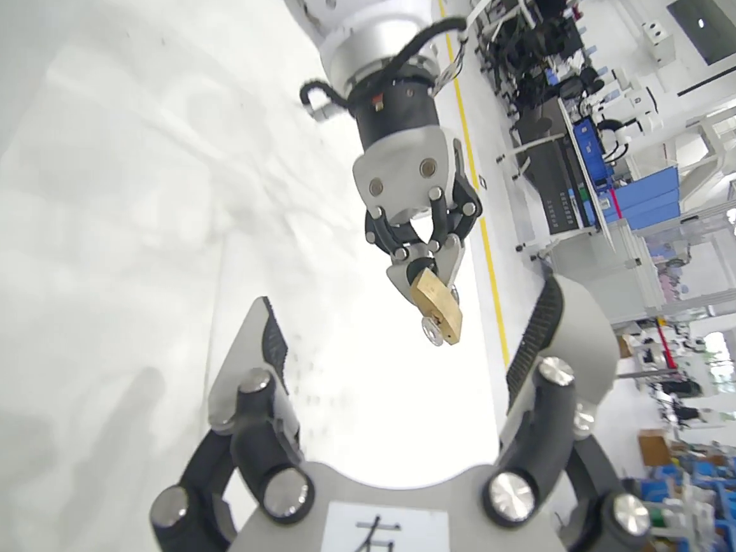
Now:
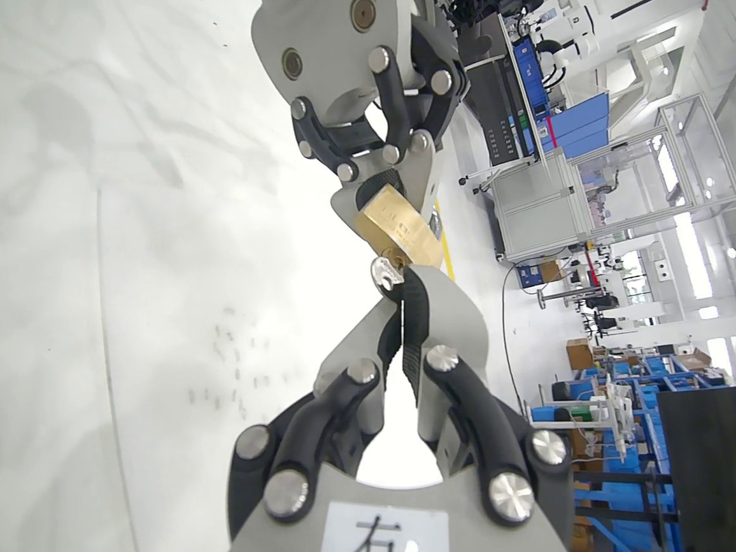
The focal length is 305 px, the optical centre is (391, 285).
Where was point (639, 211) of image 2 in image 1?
[718, 287]
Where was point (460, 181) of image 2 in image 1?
[517, 248]
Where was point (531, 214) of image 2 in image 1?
[594, 285]
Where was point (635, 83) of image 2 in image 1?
[707, 156]
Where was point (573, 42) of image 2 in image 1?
[636, 121]
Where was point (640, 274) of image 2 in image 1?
[727, 359]
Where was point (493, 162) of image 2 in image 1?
[552, 231]
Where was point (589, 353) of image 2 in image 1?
[666, 447]
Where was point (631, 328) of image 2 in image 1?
[718, 422]
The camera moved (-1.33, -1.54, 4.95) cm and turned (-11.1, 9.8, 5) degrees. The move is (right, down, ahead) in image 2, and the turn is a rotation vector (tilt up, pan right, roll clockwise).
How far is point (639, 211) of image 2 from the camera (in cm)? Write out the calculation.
In image 1: (718, 287)
Lens distortion: too large to triangulate
Estimated depth ≈ 294.1 cm
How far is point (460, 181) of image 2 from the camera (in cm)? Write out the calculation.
In image 1: (517, 248)
Lens distortion: small
Corrected for the turn = (517, 248) rotated by (11.1, -9.8, -5) degrees = (457, 181)
Disparity in x = 457 - 460 = -3 px, too small to triangulate
Estimated depth ≈ 290.3 cm
